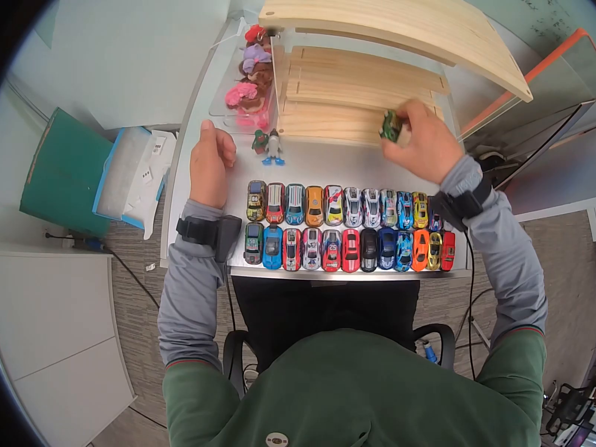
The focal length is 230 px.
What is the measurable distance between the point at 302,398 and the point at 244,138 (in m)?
0.419

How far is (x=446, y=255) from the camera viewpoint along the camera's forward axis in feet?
1.118

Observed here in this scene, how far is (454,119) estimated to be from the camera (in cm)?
38.9

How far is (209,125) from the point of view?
0.918 ft

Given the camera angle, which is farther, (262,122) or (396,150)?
(262,122)

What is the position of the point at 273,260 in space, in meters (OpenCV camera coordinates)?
(-0.038, 0.058, 0.352)

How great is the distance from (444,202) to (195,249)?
361 mm

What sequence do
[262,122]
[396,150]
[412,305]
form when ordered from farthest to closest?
[412,305]
[262,122]
[396,150]

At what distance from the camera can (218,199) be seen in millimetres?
326

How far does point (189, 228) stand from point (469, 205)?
1.249 feet

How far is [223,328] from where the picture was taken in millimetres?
995

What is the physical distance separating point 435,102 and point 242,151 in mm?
411

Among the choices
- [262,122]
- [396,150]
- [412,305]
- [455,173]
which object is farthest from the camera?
[412,305]

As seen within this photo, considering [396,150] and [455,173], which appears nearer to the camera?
[455,173]

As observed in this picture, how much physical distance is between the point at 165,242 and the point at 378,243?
1.206 feet

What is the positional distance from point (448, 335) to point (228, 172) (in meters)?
0.630

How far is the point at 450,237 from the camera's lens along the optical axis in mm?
348

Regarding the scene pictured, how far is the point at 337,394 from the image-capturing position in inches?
9.41

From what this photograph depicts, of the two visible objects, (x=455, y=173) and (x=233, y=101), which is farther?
(x=233, y=101)

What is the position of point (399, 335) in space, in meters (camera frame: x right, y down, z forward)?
(0.254, 0.289, 0.494)

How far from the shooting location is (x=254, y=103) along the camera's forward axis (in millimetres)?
309

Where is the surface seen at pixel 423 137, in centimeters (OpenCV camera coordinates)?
(15.5, -11.0, 24.3)

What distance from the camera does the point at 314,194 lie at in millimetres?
352
